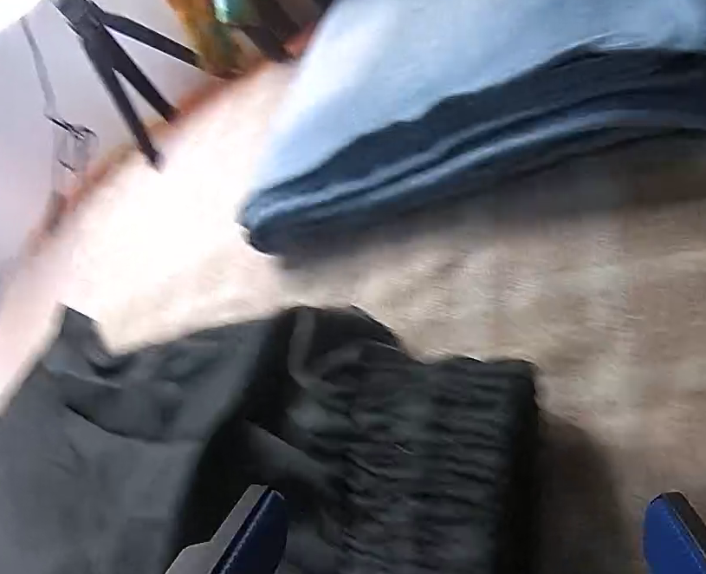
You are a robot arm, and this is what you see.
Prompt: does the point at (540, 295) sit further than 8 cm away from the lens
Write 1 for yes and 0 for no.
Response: 1

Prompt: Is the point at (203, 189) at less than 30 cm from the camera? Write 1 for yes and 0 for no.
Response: 0

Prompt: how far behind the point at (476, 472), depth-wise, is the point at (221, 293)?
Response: 14 cm.

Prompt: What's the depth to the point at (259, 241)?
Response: 25 cm.

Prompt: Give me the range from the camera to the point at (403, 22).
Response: 25 cm.

